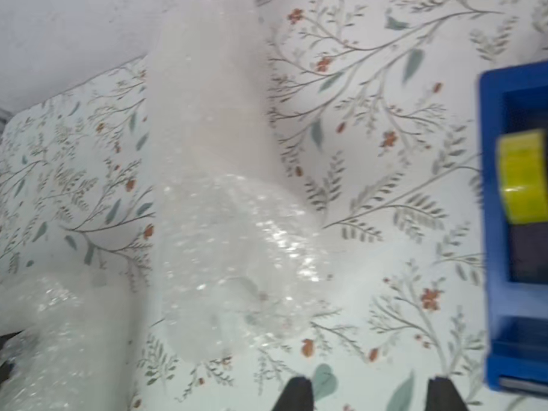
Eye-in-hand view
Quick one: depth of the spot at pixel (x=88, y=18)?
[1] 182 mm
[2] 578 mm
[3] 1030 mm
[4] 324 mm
2

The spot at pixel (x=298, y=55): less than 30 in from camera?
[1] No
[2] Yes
2

